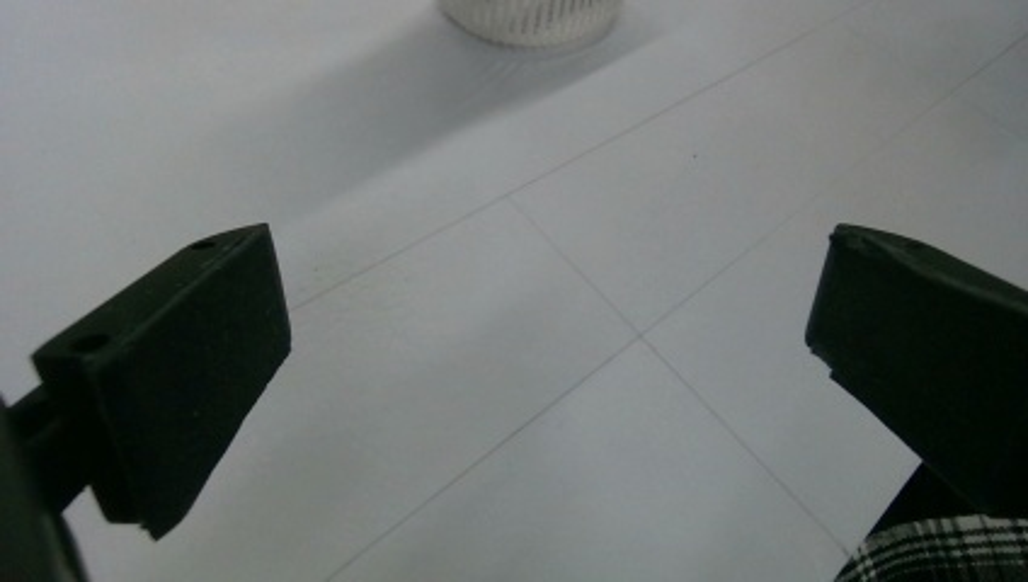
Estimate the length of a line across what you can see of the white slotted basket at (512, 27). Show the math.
True size ≈ 9.2 cm
Edges: (459, 24), (609, 24)
Size in the image = 609 - 459 = 150 px
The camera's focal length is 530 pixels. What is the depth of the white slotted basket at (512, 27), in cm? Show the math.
Distance from the camera = focal length * true size / size in the image = 530 * 9.2 / 150 = 32.5 cm
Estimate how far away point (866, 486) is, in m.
0.204
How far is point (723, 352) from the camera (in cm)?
22.6
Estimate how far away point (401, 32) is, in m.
0.312
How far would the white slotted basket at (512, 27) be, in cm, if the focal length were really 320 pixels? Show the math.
Distance from the camera = focal length * true size / size in the image = 320 * 9.2 / 150 = 19.6 cm
